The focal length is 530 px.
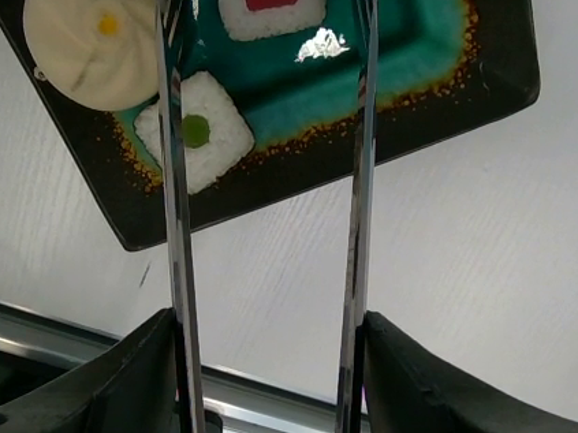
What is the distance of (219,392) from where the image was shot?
0.317m

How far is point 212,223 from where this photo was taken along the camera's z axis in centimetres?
25.2

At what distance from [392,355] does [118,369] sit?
0.181 ft

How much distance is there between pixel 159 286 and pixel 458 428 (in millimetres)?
236

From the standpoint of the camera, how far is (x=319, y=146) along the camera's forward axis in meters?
0.249

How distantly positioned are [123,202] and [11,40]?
0.080 meters

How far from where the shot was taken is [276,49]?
24.0 cm

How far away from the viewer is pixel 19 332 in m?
0.290

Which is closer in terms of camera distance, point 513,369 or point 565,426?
point 565,426

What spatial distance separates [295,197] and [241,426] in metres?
0.154

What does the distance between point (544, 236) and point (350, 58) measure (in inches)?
5.94

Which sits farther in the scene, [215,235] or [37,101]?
[215,235]

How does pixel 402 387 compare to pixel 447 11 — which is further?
pixel 447 11

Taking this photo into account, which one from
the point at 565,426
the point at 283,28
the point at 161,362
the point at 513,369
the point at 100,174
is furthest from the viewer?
the point at 513,369

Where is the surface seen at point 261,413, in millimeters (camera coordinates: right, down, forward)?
(-17, 122, 320)

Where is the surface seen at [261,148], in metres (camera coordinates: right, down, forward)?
(-0.013, -0.031, 0.249)

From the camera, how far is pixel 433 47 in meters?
0.242

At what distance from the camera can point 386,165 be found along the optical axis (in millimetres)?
275

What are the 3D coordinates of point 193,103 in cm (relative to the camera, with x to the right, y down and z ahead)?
(-4.0, -4.7, 22.3)

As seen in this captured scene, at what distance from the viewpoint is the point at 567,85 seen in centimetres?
26.9

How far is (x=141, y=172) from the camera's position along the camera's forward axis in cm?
24.6

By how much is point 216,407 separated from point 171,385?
201mm

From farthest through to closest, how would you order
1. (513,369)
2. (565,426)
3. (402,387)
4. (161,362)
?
(513,369) → (161,362) → (402,387) → (565,426)
